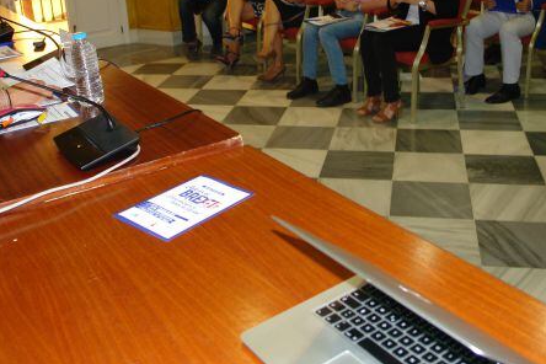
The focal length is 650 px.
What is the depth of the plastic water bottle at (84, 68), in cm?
216.8
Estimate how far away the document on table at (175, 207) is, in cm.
143.0
